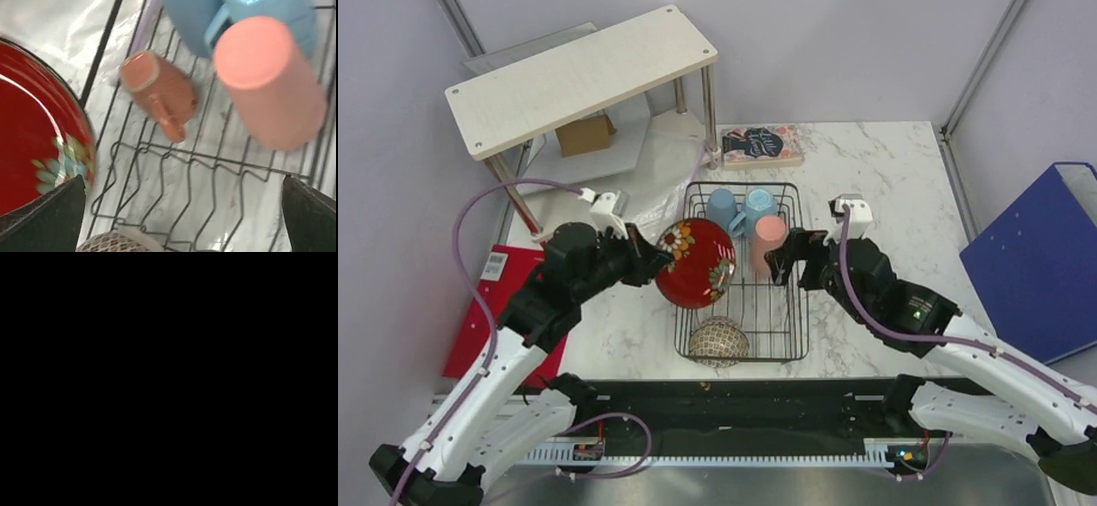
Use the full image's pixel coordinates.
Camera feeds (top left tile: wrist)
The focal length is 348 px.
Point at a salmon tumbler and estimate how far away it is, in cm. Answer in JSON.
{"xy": [269, 80], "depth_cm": 24.4}
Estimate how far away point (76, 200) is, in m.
0.14
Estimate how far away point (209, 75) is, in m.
0.44
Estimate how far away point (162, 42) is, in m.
0.49
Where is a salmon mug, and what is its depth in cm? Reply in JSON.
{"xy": [158, 88], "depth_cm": 34.5}
